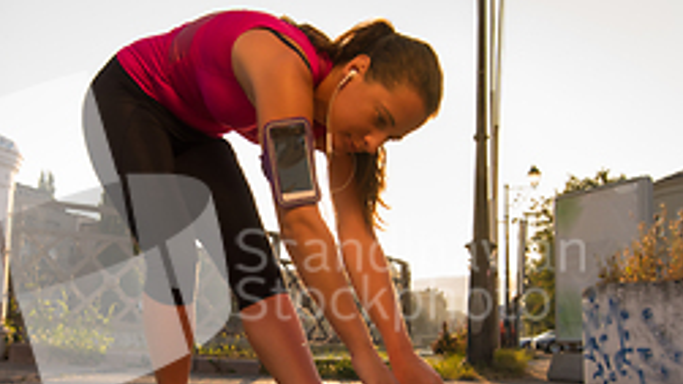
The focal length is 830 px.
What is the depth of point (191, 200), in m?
1.84
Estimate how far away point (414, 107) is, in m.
1.53
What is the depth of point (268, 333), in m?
1.55
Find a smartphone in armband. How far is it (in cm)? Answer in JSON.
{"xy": [292, 162], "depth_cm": 140.6}
